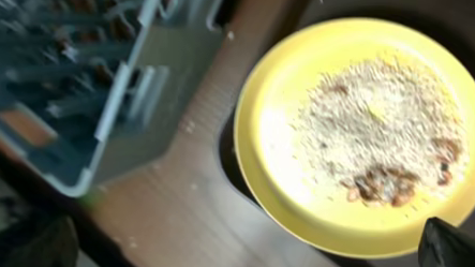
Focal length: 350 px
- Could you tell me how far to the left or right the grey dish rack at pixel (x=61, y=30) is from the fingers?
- It comes to 19.8 cm to the left.
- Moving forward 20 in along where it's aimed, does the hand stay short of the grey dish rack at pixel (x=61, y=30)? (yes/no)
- No
